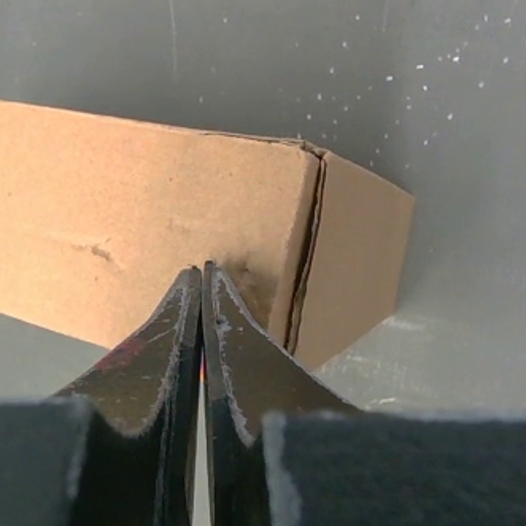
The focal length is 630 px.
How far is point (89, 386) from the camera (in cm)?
8.0
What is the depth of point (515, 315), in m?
0.289
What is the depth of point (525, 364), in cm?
28.6
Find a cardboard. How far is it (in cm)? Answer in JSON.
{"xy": [54, 218], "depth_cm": 17.0}
